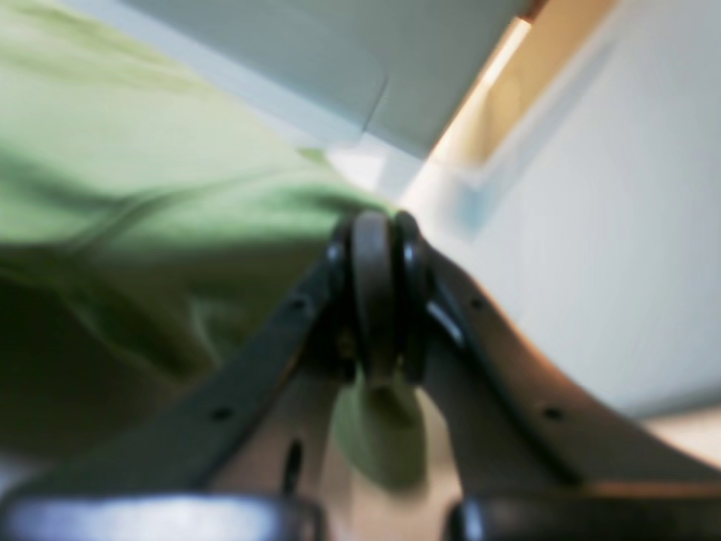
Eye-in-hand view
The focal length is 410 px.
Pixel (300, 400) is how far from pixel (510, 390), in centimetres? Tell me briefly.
Roughly 3.6 cm in a straight line.

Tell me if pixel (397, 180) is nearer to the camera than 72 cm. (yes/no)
yes

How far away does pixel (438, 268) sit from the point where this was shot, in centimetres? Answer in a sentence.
It's roughly 9.2 cm from the lens.

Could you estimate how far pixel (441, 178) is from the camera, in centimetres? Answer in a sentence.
The depth is 60.0 cm.

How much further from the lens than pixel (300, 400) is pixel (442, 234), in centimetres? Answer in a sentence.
Pixel (442, 234) is farther by 46.4 cm.

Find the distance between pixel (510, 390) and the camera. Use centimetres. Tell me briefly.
Around 5.9 cm.

